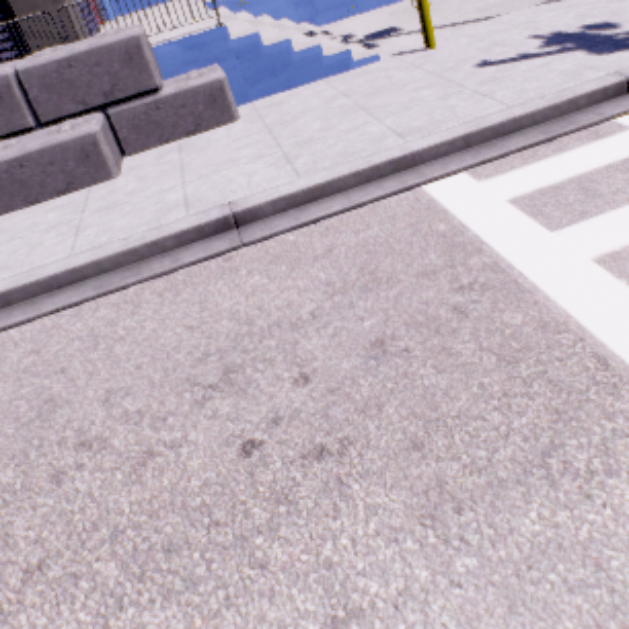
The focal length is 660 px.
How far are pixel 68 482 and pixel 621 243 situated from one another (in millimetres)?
4521

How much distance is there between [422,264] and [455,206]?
42.7 inches

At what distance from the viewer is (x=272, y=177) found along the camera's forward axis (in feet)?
25.8

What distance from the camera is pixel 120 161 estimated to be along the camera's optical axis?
10.1 meters

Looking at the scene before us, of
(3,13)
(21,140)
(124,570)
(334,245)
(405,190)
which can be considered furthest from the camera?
(3,13)

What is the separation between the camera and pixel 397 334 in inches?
200

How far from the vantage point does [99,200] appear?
8.90 meters

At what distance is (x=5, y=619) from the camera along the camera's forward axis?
3961 mm

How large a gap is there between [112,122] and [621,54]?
24.8 ft

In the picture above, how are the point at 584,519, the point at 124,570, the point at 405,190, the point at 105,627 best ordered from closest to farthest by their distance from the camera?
the point at 584,519, the point at 105,627, the point at 124,570, the point at 405,190

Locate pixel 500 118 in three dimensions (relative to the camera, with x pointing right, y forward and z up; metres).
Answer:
(2.20, 7.45, 2.34)

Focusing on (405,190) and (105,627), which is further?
(405,190)

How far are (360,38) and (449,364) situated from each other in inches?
462

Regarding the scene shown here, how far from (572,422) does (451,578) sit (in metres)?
1.19

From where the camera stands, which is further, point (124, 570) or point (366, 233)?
point (366, 233)

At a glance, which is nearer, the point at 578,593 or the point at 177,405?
the point at 578,593

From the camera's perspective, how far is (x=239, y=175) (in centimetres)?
824

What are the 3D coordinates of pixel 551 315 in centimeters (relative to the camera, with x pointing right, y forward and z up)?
(172, 477, 3)

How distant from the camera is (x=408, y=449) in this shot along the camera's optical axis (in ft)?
13.6

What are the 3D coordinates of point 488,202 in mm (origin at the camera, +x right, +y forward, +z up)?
(1740, 6436, 1151)

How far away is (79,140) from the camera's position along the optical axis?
9189 mm

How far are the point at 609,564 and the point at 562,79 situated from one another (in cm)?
668

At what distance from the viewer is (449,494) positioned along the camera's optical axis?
149 inches
